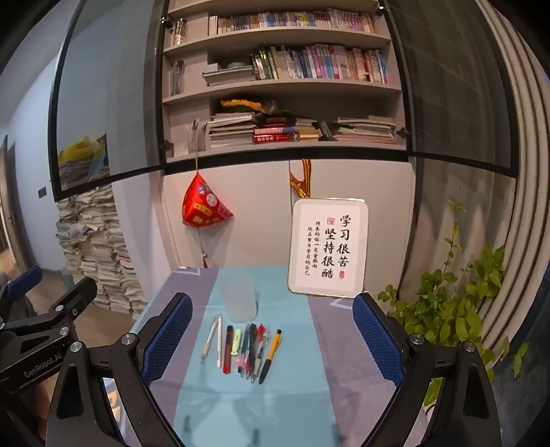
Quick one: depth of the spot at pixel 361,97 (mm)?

Looks like 806mm.

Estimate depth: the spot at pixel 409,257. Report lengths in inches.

About 35.3in from the camera.

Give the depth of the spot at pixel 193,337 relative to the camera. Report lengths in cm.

I'd estimate 39.6cm.

